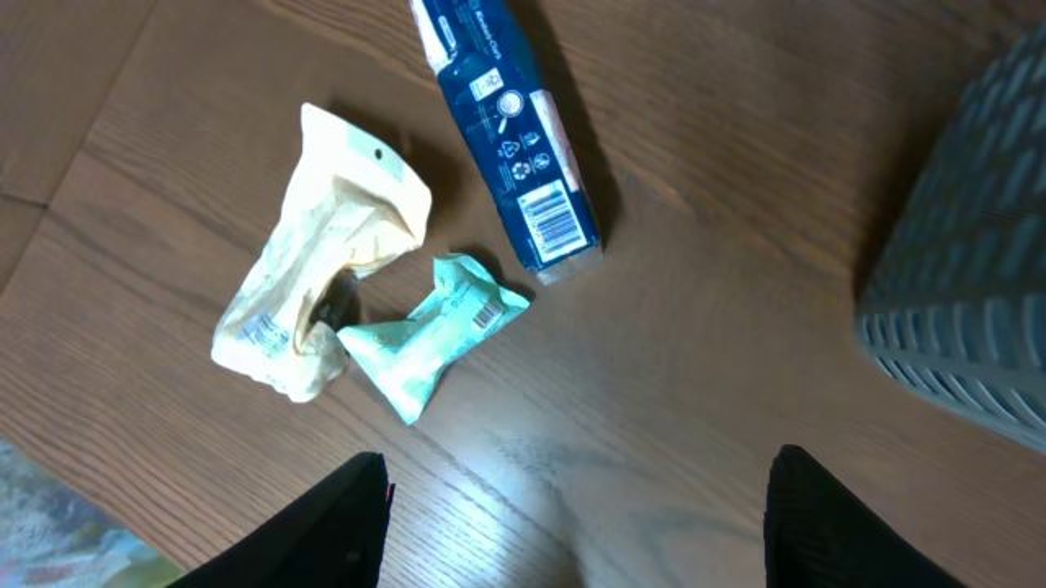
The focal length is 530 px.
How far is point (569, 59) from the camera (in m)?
0.422
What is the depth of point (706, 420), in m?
0.386
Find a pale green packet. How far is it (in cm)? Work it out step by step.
Pixel: (404, 351)
Edge pixels: (373, 380), (482, 270)
Size in pixels = √((482 − 373)² + (380 − 270)²) = 155 px
True size ≈ 11.3 cm
Distance = focal length × true size / size in pixels = 530 × 11.3 / 155 = 38.6 cm
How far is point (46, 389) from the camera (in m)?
0.472
